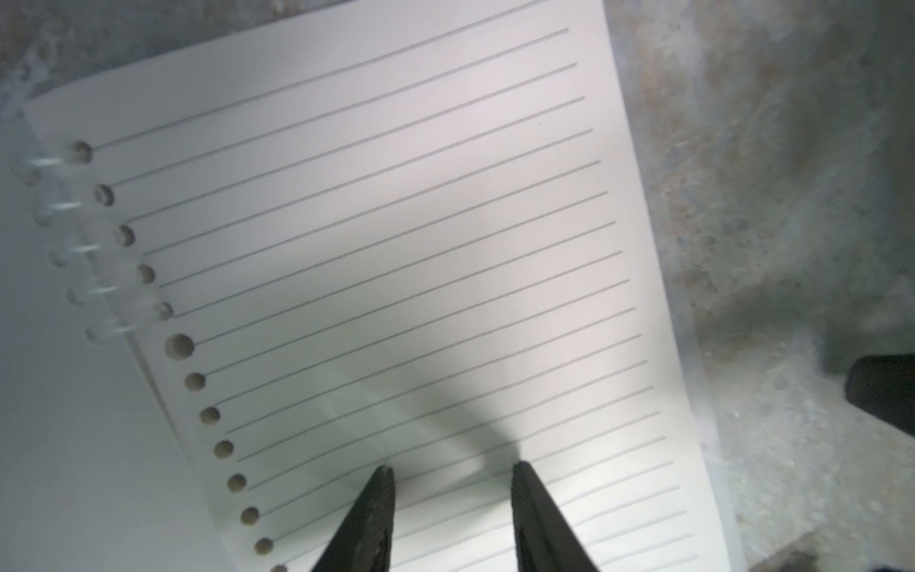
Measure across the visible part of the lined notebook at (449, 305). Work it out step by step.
Real size ≈ 14.6 cm
Endpoints: (148, 375), (656, 258)
Size in pixels = sqrt((656 - 148)^2 + (375 - 258)^2) = 521 px
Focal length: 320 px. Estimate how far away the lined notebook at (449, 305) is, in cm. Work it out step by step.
Depth = focal length * real size / size in pixels = 320 * 14.6 / 521 = 9.0 cm
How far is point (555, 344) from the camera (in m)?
0.092
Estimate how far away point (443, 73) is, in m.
0.080
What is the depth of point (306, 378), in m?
0.091
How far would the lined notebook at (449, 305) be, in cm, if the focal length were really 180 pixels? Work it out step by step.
Depth = focal length * real size / size in pixels = 180 * 14.6 / 521 = 5.0 cm
